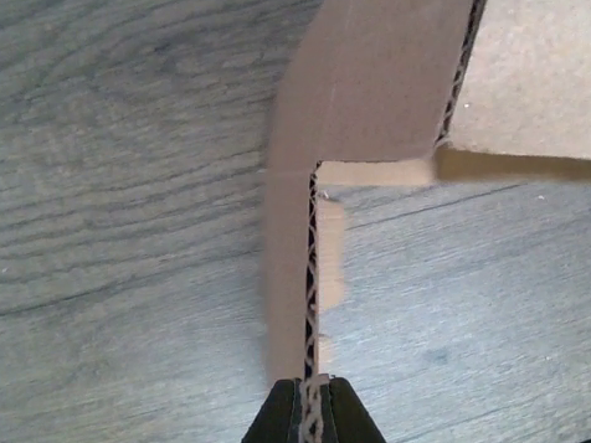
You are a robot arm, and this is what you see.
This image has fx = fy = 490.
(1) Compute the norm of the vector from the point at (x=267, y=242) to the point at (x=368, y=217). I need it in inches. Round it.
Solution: about 2 inches
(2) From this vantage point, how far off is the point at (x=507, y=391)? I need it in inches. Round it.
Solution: about 12 inches
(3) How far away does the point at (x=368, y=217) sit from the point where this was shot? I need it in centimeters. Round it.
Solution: about 28 centimeters
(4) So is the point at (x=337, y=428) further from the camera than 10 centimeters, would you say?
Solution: no
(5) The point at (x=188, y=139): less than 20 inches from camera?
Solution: yes
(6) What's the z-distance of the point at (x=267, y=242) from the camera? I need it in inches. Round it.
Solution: about 11 inches
